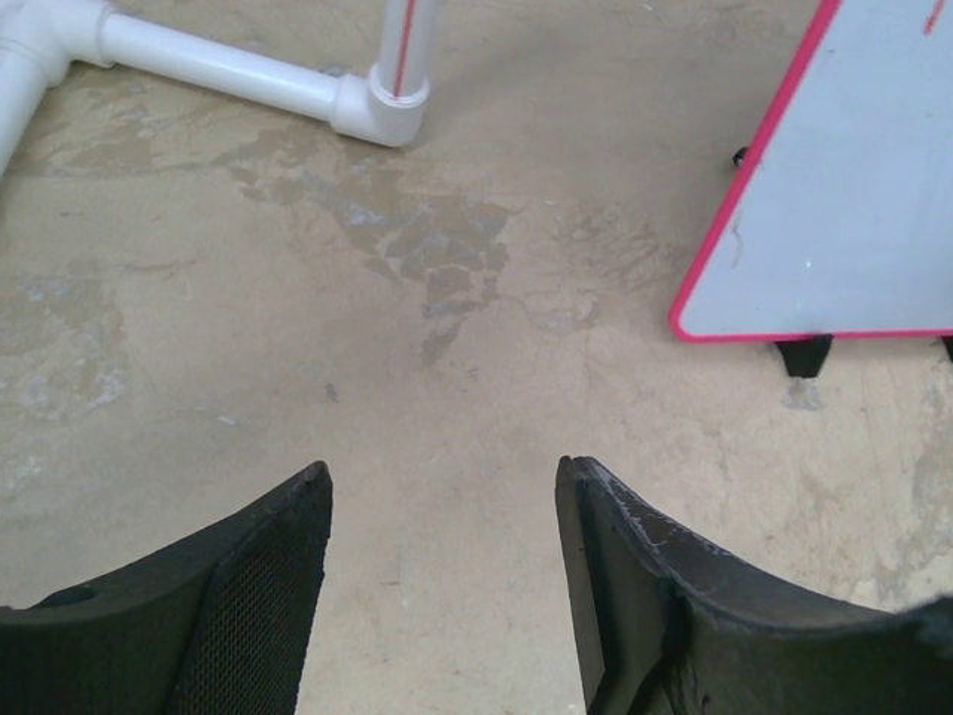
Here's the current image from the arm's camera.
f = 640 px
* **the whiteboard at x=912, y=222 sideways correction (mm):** right: 241
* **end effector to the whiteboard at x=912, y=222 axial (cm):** 20.8
